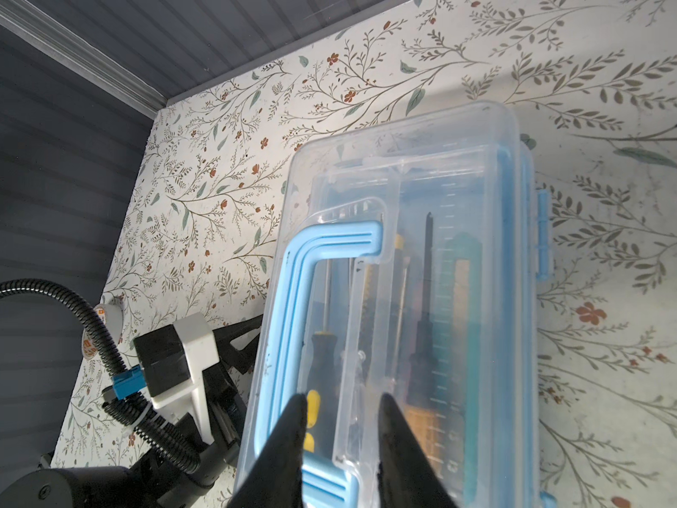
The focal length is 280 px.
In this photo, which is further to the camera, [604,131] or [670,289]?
[604,131]

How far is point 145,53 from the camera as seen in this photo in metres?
0.56

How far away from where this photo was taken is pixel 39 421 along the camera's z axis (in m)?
0.56

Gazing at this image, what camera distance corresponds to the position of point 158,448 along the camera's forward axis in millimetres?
213

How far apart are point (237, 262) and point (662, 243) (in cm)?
41.5

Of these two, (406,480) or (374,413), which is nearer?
(406,480)

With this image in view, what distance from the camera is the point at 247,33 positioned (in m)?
0.48

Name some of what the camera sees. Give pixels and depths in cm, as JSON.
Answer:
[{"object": "blue handle", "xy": [289, 316], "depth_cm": 15.0}]

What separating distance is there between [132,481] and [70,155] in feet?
2.09

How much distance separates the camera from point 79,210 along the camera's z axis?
597 mm

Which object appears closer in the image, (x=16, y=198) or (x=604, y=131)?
(x=604, y=131)

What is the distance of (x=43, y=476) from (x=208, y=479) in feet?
0.35

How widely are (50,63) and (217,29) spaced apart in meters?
0.36

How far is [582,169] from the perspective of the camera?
215 mm

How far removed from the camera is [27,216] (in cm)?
53.4

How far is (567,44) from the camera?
0.24 meters

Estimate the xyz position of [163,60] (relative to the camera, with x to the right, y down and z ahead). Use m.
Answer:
(-0.354, -0.368, 0.573)

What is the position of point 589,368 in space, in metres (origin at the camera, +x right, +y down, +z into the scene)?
(0.168, 0.072, 0.190)
